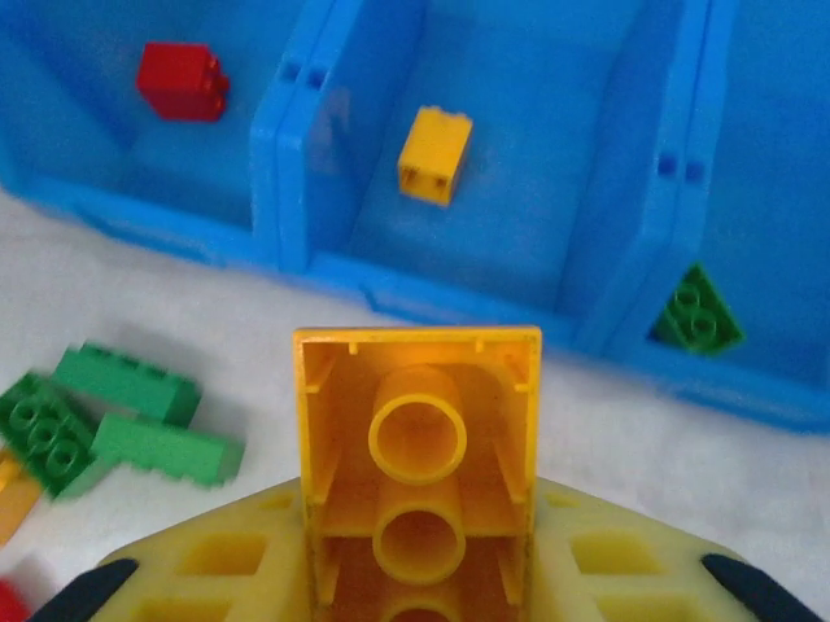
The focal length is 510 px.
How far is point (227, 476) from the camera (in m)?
0.26
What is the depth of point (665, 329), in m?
0.27
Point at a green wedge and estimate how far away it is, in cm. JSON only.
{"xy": [697, 312], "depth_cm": 26.6}
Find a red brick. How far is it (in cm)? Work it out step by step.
Pixel: (183, 80)
Edge pixels: (181, 120), (184, 43)
Size in the image = sqrt((184 - 181)**2 + (120 - 43)**2) = 77 px
Real size ~ 4.5 cm
Depth = focal length * real size / size in the image = 510 * 4.5 / 77 = 29.8 cm
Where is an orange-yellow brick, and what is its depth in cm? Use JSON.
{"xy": [418, 429], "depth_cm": 8.6}
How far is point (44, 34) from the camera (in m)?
0.24
